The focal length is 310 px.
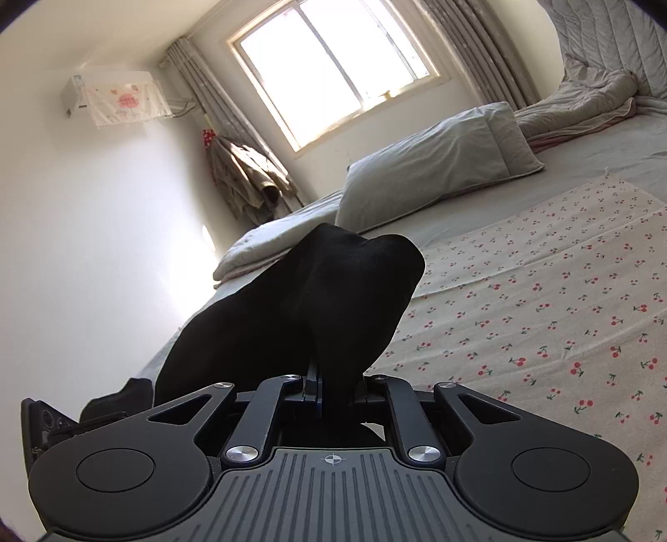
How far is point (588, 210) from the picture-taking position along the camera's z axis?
1.252 feet

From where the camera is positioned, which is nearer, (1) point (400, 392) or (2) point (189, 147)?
(1) point (400, 392)

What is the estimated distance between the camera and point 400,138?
2.19 m

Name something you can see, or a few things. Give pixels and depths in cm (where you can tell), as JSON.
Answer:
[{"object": "covered air conditioner", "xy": [113, 98], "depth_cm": 145.4}, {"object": "pants", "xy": [317, 292]}, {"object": "cherry-print sheet", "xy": [542, 313], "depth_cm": 29.6}]

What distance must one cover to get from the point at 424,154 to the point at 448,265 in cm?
46.3

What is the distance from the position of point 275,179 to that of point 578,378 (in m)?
2.48

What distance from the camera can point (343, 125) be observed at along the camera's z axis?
2252 mm

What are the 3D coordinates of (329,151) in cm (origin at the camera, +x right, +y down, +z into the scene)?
(-6.3, -112.8, 239.1)

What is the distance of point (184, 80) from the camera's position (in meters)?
2.11

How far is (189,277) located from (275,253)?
96.8 centimetres

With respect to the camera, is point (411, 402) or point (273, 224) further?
point (273, 224)

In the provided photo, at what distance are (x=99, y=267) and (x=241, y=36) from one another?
7.506 feet

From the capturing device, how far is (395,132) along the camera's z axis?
2179 millimetres

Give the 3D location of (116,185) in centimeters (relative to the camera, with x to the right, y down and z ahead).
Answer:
(-137.5, -64.3, 151.4)

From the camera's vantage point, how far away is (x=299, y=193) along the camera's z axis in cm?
256.9

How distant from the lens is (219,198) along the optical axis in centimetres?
242.0

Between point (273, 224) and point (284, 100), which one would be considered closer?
point (273, 224)

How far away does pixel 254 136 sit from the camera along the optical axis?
91.60 inches
